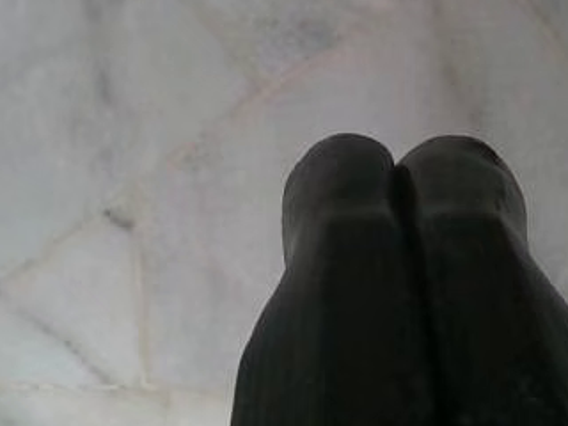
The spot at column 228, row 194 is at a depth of 66.7cm.
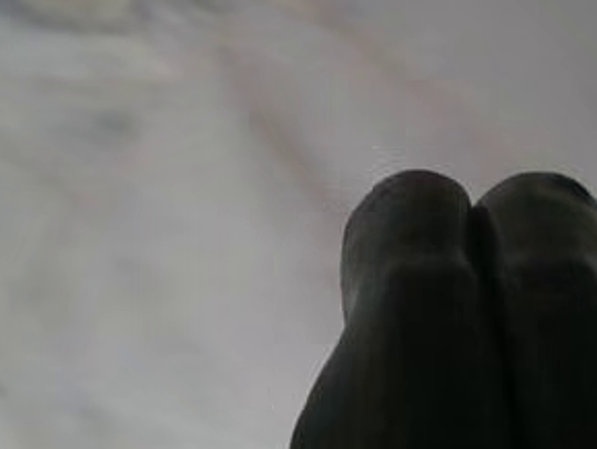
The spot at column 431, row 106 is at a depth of 61.4cm.
